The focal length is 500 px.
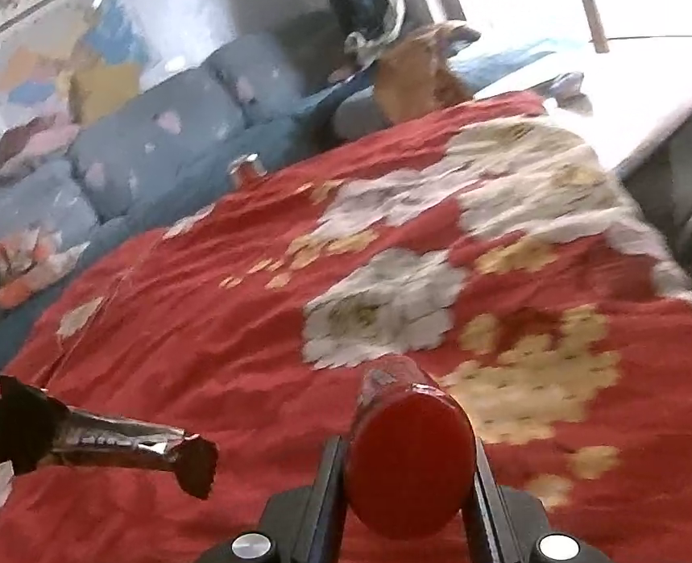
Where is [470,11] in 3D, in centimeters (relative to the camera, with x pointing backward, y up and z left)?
(-237.2, 149.9, -63.4)

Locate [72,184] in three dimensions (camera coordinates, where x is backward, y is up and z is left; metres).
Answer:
(-2.251, 0.525, 1.418)

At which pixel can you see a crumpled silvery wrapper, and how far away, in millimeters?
(122, 443), 140 millimeters

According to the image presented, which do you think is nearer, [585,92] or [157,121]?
[585,92]

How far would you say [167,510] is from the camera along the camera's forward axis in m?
0.233

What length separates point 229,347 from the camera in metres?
0.344

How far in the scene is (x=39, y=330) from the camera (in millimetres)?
668

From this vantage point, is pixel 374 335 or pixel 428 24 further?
pixel 428 24

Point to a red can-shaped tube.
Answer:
[410,475]

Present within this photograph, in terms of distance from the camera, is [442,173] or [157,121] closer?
[442,173]

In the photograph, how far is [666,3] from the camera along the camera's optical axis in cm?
155.6

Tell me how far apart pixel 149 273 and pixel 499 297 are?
0.512 meters

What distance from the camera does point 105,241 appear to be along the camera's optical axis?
1.928 metres

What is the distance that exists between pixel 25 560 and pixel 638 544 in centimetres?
35.4

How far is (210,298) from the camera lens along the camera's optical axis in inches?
16.57

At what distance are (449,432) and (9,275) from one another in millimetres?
2320

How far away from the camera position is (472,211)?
34.0 centimetres

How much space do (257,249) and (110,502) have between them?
0.942 ft

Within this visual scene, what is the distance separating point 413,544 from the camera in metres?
0.161
